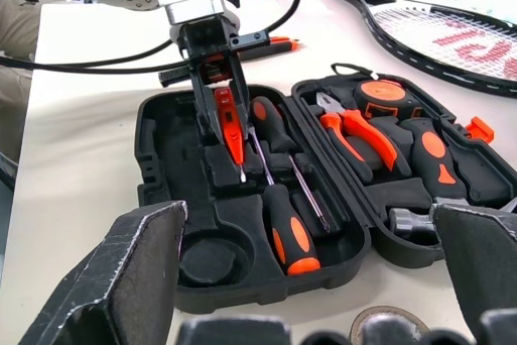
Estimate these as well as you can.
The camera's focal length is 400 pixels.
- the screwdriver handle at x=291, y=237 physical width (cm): 2
